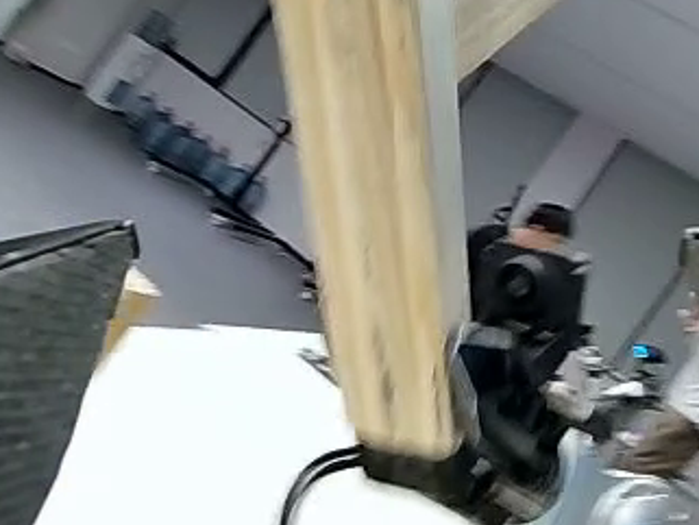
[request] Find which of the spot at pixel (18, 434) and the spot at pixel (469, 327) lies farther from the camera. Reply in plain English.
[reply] The spot at pixel (469, 327), by depth.
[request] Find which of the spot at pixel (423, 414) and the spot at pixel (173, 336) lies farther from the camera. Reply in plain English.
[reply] The spot at pixel (173, 336), by depth.
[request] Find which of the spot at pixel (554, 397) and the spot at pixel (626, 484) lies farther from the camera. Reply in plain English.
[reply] The spot at pixel (626, 484), by depth.
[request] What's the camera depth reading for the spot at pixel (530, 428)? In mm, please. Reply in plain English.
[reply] About 281 mm.
